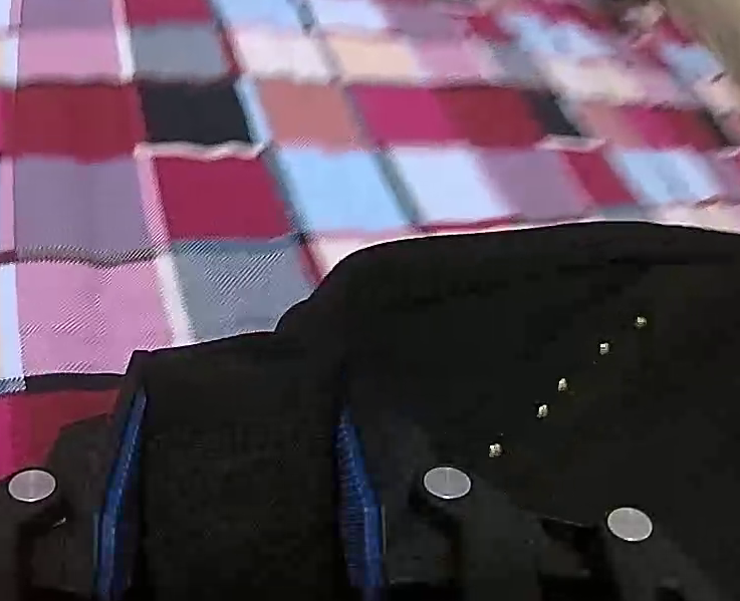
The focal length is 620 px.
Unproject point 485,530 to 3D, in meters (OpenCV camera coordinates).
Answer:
(0.016, 0.030, 0.076)

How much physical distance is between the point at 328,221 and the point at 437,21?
265 mm

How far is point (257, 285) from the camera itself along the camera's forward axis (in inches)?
10.09

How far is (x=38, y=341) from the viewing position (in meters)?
0.204

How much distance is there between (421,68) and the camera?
411 mm

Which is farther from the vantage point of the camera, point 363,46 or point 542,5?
point 542,5

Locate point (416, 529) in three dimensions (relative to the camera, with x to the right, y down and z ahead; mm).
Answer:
(7, 31, 80)

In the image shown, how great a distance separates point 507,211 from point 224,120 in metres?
0.168

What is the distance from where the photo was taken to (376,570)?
0.240 feet

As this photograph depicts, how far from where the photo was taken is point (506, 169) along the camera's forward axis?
374 millimetres

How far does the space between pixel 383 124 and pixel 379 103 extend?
21 millimetres

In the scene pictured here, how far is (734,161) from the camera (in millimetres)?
532

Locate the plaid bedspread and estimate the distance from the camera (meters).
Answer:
(35,146), 0.255 meters

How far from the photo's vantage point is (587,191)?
15.51 inches

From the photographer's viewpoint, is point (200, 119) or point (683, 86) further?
point (683, 86)

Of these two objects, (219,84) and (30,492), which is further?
(219,84)

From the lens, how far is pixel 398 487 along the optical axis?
0.087 meters

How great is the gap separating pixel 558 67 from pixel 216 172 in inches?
13.72
